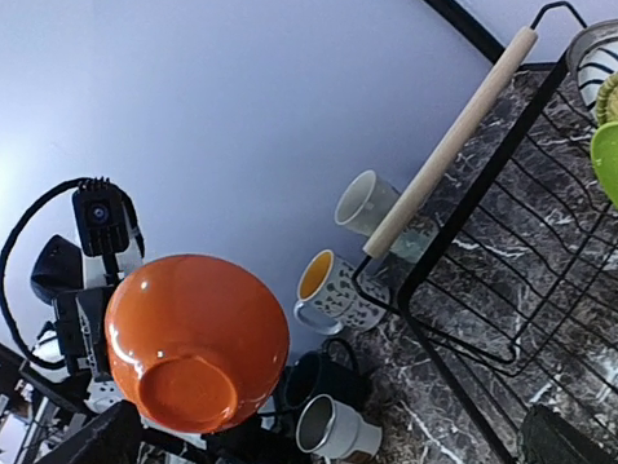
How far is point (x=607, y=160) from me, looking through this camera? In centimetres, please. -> 30.6
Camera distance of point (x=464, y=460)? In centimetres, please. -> 39.0
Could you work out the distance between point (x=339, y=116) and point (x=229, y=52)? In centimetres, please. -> 21.2
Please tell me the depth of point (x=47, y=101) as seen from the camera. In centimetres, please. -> 62.8
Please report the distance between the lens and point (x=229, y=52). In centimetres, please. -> 66.3
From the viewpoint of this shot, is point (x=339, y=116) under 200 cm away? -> yes
